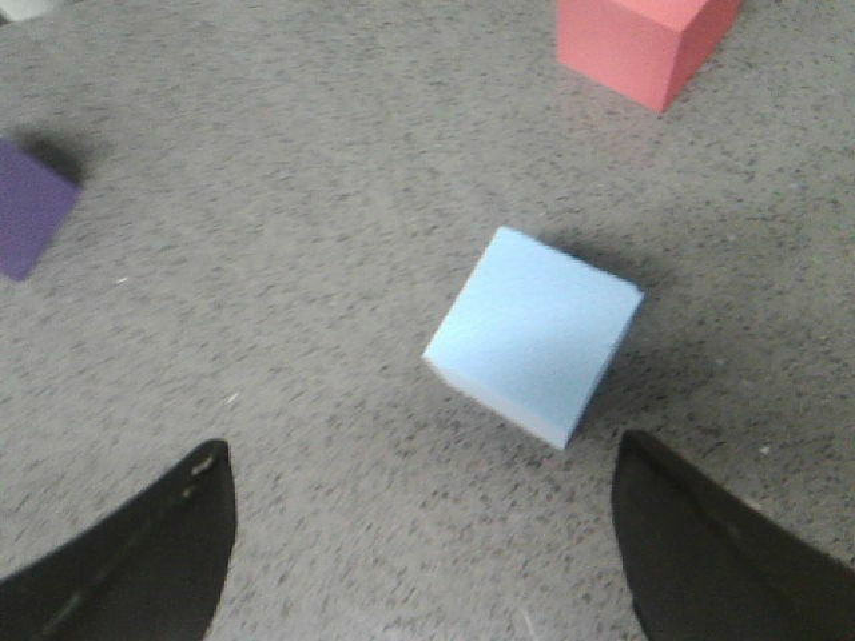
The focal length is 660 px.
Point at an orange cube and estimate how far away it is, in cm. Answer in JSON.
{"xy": [643, 47], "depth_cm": 29.0}
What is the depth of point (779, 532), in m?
0.079
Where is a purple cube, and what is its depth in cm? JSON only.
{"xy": [36, 196], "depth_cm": 35.2}
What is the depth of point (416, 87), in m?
0.355
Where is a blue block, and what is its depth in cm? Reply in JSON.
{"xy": [532, 330], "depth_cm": 24.2}
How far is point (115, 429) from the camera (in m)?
0.328
